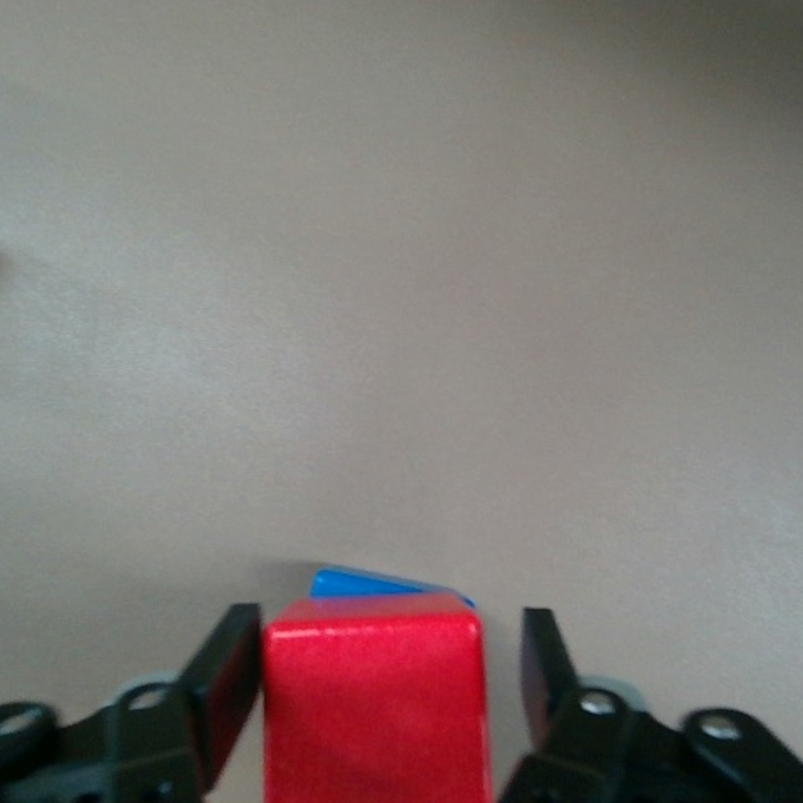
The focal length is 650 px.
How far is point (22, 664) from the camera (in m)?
0.223
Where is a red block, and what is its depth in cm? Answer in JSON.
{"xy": [375, 710], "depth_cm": 14.2}
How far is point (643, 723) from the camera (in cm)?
11.5
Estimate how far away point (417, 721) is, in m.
0.142
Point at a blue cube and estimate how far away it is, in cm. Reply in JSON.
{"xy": [375, 584], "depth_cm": 20.2}
